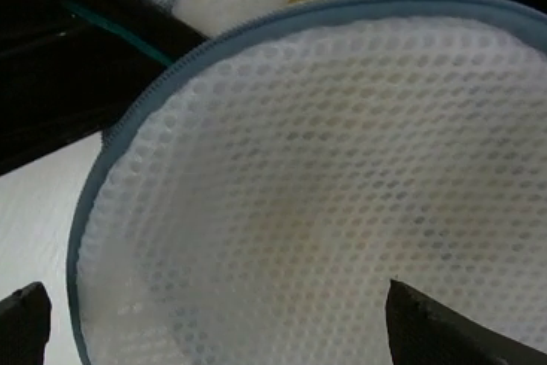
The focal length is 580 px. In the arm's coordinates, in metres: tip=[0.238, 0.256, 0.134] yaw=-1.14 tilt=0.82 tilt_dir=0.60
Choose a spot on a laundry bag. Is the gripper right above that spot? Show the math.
Laundry bag: at (374, 259)
Spot straight below the gripper: (214, 297)
Offset right in the picture ≈ 0.040 m
Offset up in the picture ≈ 0.009 m
Picture right, in the arm's axes = (cos(yaw), sin(yaw)) = (cos(-1.14), sin(-1.14)) = (0.418, -0.909)
Picture up, in the arm's axes = (-sin(yaw), cos(yaw)) = (0.909, 0.418)
Move = offset right * picture right + offset up * picture up = 0.040 * (0.418, -0.909) + 0.009 * (0.909, 0.418) = (0.025, -0.033) m
Target = tip + move = (0.238, 0.256) + (0.025, -0.033) = (0.263, 0.223) m
Distance to move = sqrt(0.025^2 + (-0.033)^2) = 0.041 m
Lined up (within 0.02 m)? 0.041 >= 0.02, so no
